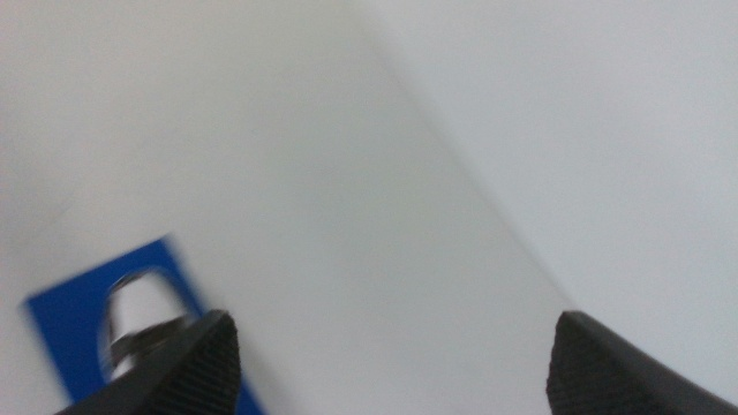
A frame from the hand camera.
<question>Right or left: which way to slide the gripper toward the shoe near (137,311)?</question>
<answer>left</answer>
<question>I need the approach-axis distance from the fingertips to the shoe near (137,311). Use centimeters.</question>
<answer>22.2cm</answer>
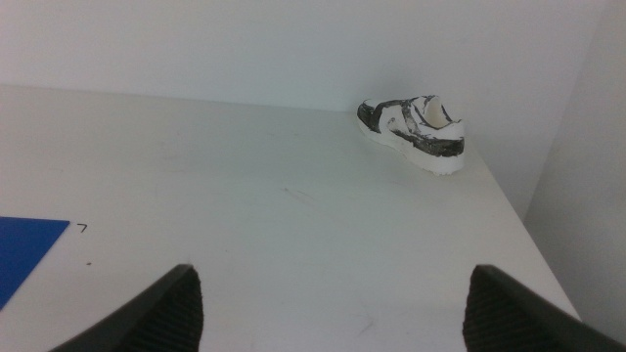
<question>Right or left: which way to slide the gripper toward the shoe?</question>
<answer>right</answer>
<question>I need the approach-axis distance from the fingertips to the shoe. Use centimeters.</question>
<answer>40.1cm</answer>
